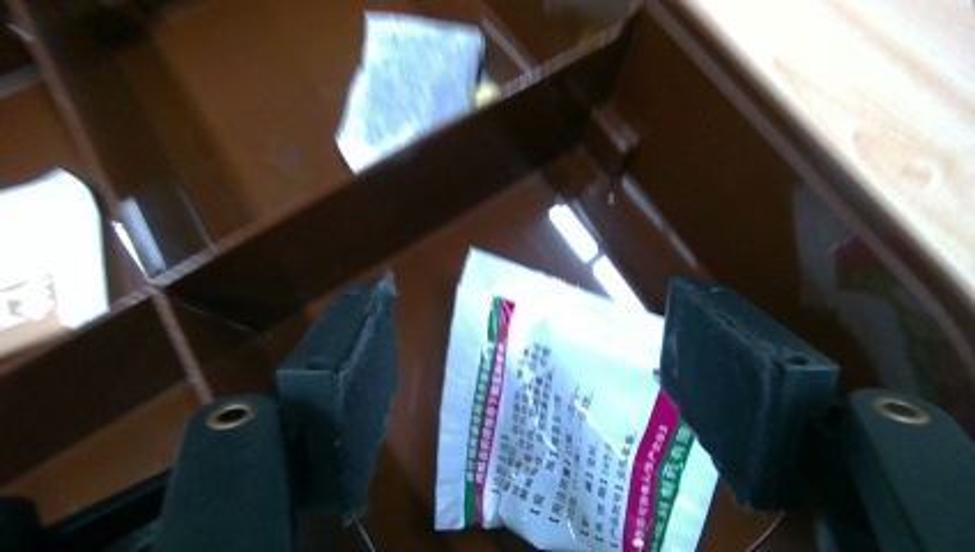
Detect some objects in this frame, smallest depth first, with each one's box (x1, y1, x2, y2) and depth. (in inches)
1. white plastic packet: [435, 251, 717, 552]; 4.9 in
2. white plastic packet: [0, 170, 108, 356]; 5.7 in
3. white plastic packet: [336, 12, 485, 172]; 6.3 in

